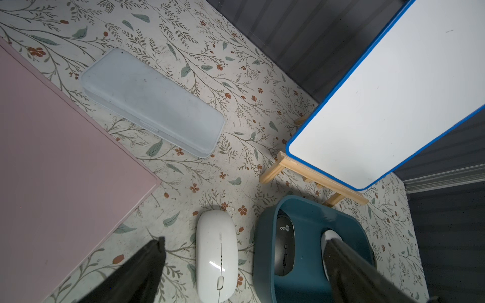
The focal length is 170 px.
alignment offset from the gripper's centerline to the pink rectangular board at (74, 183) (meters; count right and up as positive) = -0.201, -0.036
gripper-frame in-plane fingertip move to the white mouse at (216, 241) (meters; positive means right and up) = -0.036, -0.121
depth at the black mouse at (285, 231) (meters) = 0.292
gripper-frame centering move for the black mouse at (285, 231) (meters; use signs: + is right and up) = 0.074, -0.159
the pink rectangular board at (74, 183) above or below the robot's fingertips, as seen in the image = above
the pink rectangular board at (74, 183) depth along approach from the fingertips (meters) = 0.103
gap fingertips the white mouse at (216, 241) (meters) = 0.157
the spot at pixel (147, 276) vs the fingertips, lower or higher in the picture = lower
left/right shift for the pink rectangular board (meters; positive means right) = -0.201
